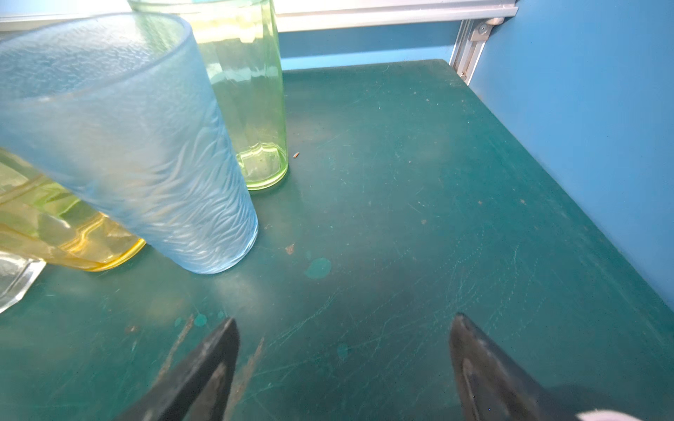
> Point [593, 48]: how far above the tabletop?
Approx. 74 mm.
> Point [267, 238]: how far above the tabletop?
Approx. 0 mm.
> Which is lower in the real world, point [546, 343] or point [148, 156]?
Point [546, 343].
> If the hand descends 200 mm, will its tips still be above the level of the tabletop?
No.
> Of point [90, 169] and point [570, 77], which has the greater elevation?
Point [90, 169].
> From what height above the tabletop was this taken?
Approx. 178 mm.
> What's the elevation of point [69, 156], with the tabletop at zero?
Approx. 119 mm.
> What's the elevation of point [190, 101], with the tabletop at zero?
Approx. 124 mm.
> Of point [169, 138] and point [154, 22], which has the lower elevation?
Point [169, 138].
